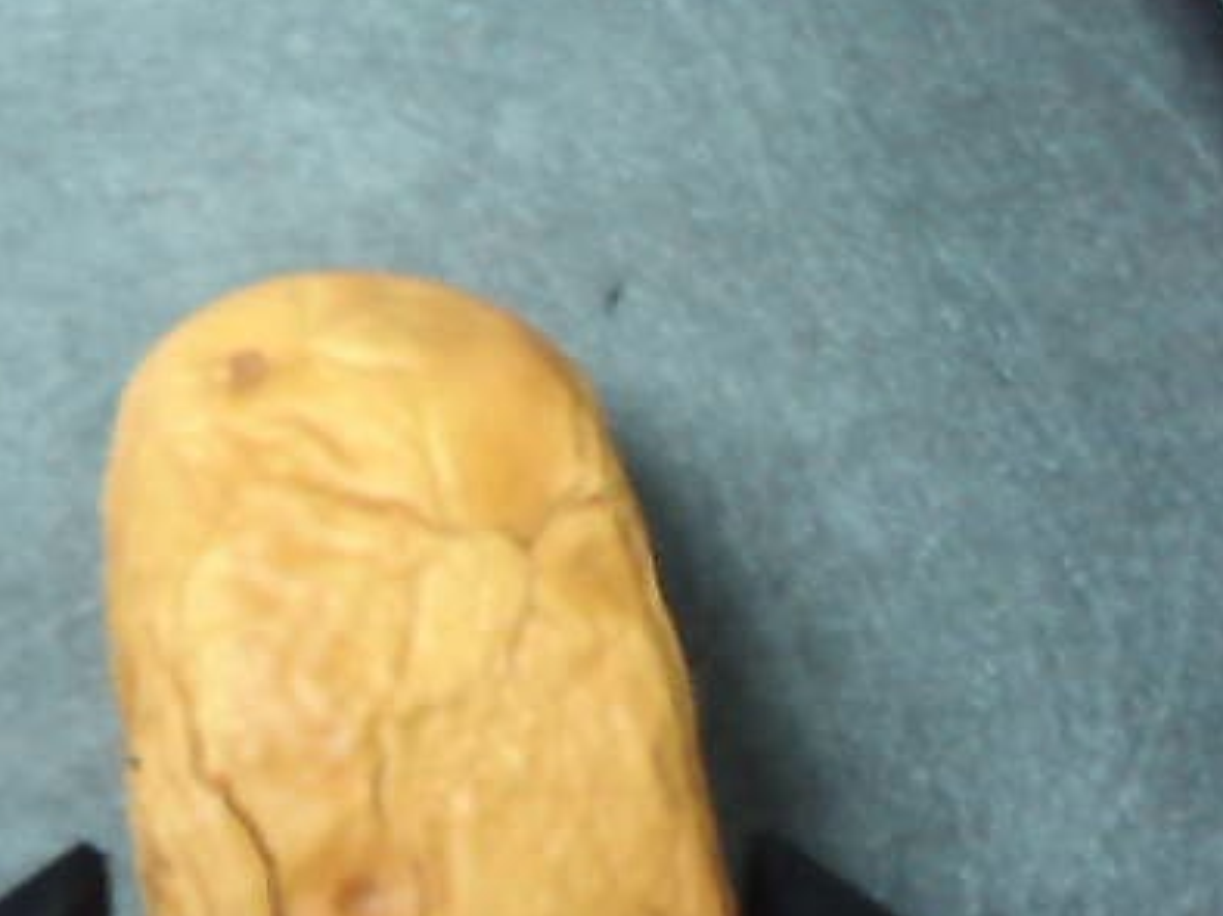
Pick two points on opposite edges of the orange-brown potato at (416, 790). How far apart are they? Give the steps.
Actual span ≈ 4.2 cm
Opposite edges: (136, 839), (699, 742)
Span in the image = √((699 - 136)² + (839 - 742)²) = 571 px
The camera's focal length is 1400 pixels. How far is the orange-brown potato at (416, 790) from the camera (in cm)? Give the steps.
Depth = focal length · actual span / span in the image = 1400 · 4.2 / 571 = 10.3 cm
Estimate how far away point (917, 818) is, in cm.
14.2
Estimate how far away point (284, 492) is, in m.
0.11
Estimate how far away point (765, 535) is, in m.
0.15
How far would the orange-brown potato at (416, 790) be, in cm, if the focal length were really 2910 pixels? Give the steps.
Depth = focal length · actual span / span in the image = 2910 · 4.2 / 571 = 21.4 cm
